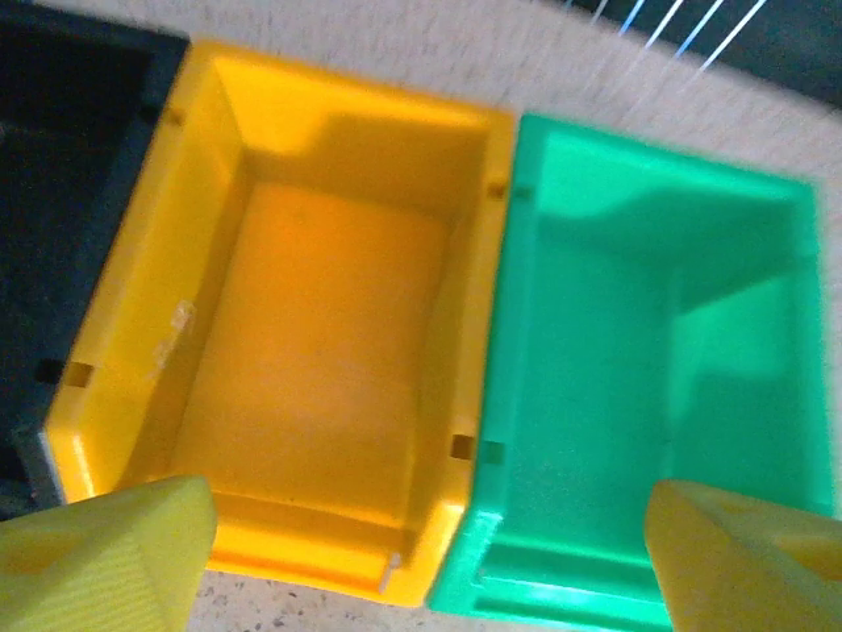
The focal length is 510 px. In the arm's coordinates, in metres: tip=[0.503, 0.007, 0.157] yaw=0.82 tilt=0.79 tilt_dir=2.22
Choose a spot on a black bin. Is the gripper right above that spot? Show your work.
Black bin: at (53, 198)
Going straight down, the gripper lands at: (377, 486)
Offset right in the image ≈ -0.157 m
Offset up in the image ≈ 0.127 m
Image right, in the arm's axes = (cos(yaw), sin(yaw)) = (cos(0.82), sin(0.82)) = (0.682, 0.731)
Image up, in the arm's axes = (-sin(yaw), cos(yaw)) = (-0.731, 0.682)
Move = offset right × image right + offset up × image up = -0.157 × (0.682, 0.731) + 0.127 × (-0.731, 0.682) = (-0.200, -0.028) m
Goal = tip + move = (0.503, 0.007) + (-0.200, -0.028) = (0.303, -0.021) m
Length of the move = √((-0.200)² + (-0.028)²) = 0.202 m
Lined up (within 0.02 m)? 0.202 ≥ 0.02, so no
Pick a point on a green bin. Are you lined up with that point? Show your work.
Green bin: at (645, 382)
Going straight down, the gripper lands at: (377, 486)
Offset right in the image ≈ 0.128 m
Offset up in the image ≈ 0.049 m
Image right, in the arm's axes = (cos(yaw), sin(yaw)) = (cos(0.82), sin(0.82)) = (0.682, 0.731)
Image up, in the arm's axes = (-sin(yaw), cos(yaw)) = (-0.731, 0.682)
Move = offset right × image right + offset up × image up = 0.128 × (0.682, 0.731) + 0.049 × (-0.731, 0.682) = (0.051, 0.127) m
Goal = tip + move = (0.503, 0.007) + (0.051, 0.127) = (0.554, 0.134) m
Length of the move = √(0.051² + 0.127²) = 0.137 m
Lined up (within 0.02 m)? 0.137 ≥ 0.02, so no
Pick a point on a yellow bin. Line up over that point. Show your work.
Yellow bin: at (316, 356)
Going straight down, the gripper lands at: (377, 486)
Offset right in the image ≈ -0.029 m
Offset up in the image ≈ 0.056 m
Image right, in the arm's axes = (cos(yaw), sin(yaw)) = (cos(0.82), sin(0.82)) = (0.682, 0.731)
Image up, in the arm's axes = (-sin(yaw), cos(yaw)) = (-0.731, 0.682)
Move = offset right × image right + offset up × image up = -0.029 × (0.682, 0.731) + 0.056 × (-0.731, 0.682) = (-0.061, 0.017) m
Goal = tip + move = (0.503, 0.007) + (-0.061, 0.017) = (0.442, 0.024) m
Length of the move = √((-0.061)² + 0.017²) = 0.063 m
Lined up before moving (within 0.02 m)? 0.063 ≥ 0.02, so no
